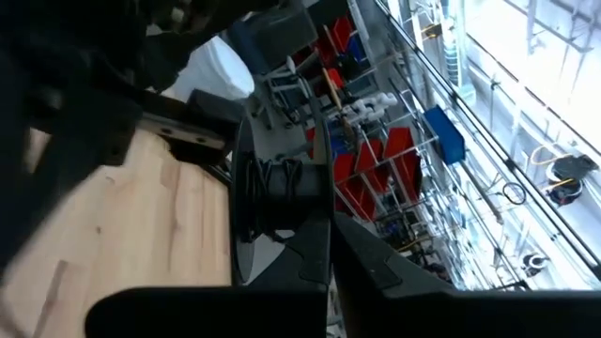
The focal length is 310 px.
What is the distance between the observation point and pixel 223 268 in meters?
0.675

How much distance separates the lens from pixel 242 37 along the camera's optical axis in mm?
2676

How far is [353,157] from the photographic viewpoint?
3.429 m

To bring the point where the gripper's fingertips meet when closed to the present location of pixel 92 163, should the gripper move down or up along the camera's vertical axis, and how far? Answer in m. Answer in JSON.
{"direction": "up", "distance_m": 0.022}

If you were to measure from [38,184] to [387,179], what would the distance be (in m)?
3.550

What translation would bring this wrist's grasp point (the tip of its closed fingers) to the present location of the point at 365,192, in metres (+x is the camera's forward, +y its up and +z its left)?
(3.632, -0.242, -0.775)

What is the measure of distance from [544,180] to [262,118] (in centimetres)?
356.1

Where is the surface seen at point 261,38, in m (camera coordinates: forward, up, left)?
(2.905, 1.265, 0.387)

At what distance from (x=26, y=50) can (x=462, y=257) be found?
5.263 meters

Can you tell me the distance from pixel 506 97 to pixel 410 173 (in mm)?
2015

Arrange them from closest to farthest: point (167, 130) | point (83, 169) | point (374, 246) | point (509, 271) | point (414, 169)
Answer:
point (374, 246) < point (83, 169) < point (167, 130) < point (414, 169) < point (509, 271)

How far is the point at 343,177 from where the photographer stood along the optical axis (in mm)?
3290

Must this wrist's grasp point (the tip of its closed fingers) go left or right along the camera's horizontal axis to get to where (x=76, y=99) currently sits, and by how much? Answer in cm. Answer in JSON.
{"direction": "left", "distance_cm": 11.1}

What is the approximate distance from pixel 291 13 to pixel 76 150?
3.125 metres

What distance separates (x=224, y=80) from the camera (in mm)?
1704

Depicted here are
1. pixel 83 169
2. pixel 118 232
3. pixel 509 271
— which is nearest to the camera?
pixel 83 169

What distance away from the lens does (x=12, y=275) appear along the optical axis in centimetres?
33.6

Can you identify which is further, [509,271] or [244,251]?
[509,271]

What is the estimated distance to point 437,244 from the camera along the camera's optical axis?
15.274 ft

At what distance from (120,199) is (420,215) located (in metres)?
4.725

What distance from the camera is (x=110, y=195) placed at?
0.492m

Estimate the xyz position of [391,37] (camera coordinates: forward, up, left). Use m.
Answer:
(5.266, 2.330, -1.555)

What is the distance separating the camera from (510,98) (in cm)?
406.9

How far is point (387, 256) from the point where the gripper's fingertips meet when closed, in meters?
0.040

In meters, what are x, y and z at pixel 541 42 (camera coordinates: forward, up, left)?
(3.269, 1.393, -2.604)

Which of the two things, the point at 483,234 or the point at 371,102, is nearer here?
the point at 371,102

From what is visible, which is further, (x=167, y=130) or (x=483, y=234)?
(x=483, y=234)
